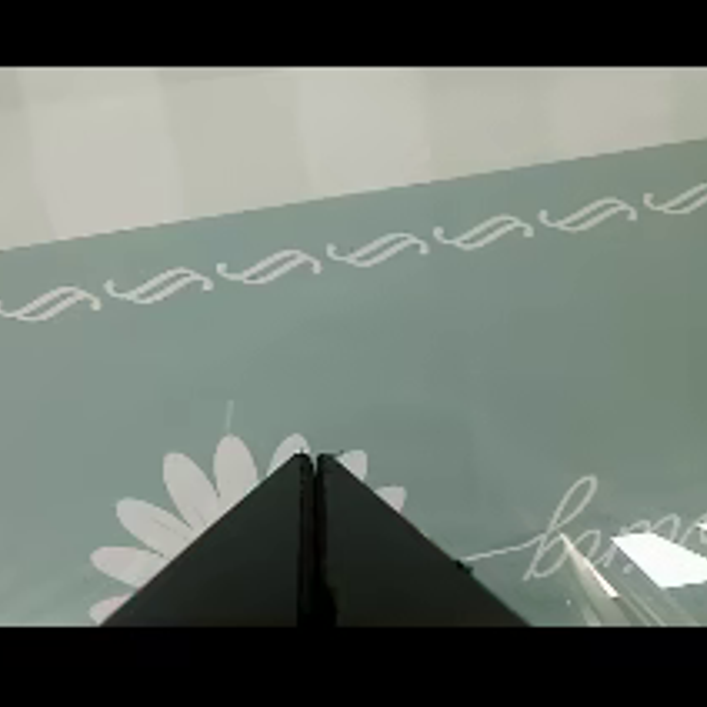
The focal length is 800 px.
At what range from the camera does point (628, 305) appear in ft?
0.90

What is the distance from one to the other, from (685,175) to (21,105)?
20.9 centimetres

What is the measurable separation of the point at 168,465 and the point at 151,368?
33 mm

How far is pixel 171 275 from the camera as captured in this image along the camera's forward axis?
9.80 inches

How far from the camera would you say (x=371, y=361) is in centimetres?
26.5

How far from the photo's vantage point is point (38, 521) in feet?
0.86

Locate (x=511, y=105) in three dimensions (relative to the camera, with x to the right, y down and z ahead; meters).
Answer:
(0.049, -0.078, 0.252)

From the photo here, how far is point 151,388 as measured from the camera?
0.26m

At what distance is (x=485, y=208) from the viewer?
25.9 cm

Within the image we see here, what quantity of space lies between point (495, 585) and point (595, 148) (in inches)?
6.12

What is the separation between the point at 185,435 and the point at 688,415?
176mm

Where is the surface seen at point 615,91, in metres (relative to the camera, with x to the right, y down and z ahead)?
(0.082, -0.083, 0.256)

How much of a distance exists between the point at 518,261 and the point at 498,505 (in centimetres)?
8.6

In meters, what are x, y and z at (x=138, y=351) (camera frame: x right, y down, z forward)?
(-0.068, -0.001, 0.253)

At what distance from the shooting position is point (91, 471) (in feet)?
0.85

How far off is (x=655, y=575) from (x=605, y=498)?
39 mm

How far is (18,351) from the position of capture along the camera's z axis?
0.25 meters

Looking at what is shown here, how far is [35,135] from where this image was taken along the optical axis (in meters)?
0.23
